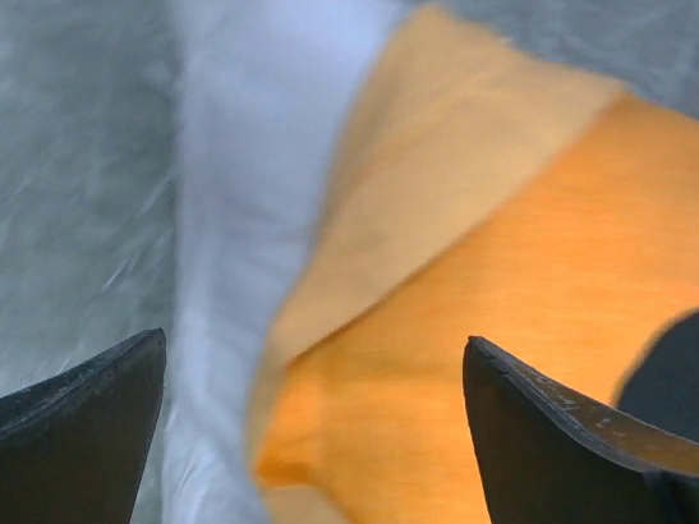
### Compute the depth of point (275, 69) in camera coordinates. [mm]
238 mm

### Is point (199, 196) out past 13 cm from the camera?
yes

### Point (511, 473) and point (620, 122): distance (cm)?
21.6 cm

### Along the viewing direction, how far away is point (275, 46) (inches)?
9.4 in

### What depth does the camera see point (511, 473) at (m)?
0.106 m

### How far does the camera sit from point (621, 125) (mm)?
265 mm

